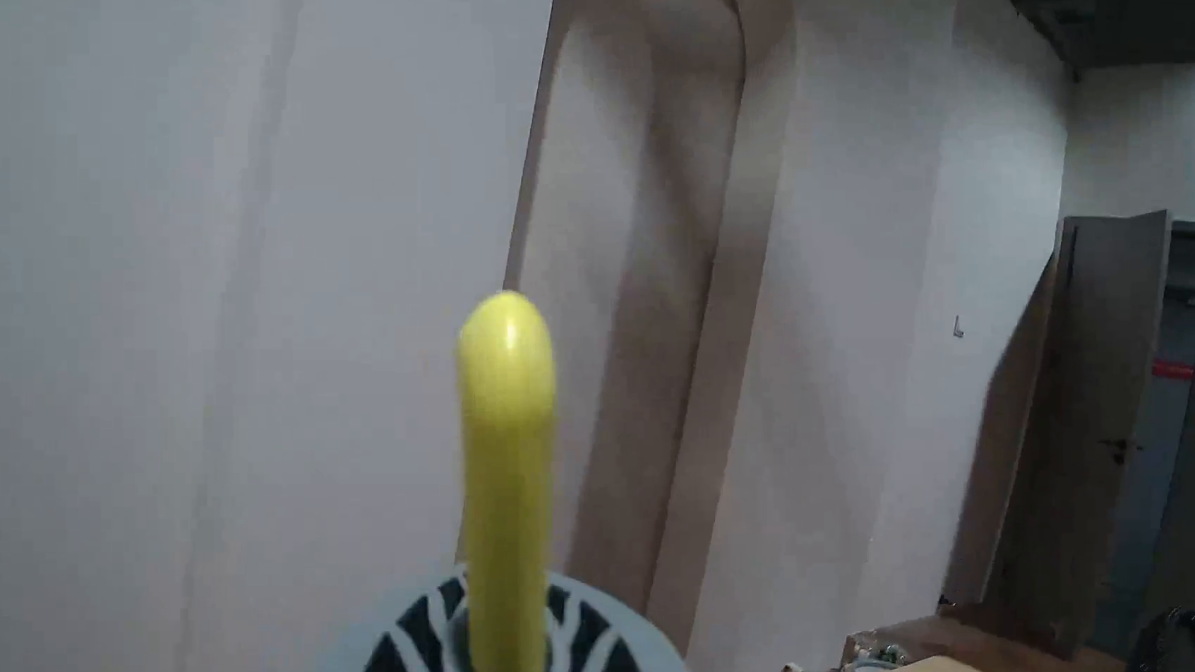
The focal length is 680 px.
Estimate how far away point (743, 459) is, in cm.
189.0
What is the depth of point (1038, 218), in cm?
326.4
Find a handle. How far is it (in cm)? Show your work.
Pixel: (502, 351)
Edge pixels: (464, 518), (550, 515)
Size in the image = √((550 - 464)² + (518 - 515)²) = 86 px
Actual size ≈ 1.0 cm
Depth = focal length · actual size / size in the image = 680 · 1.0 / 86 = 7.9 cm
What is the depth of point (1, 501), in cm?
114.5
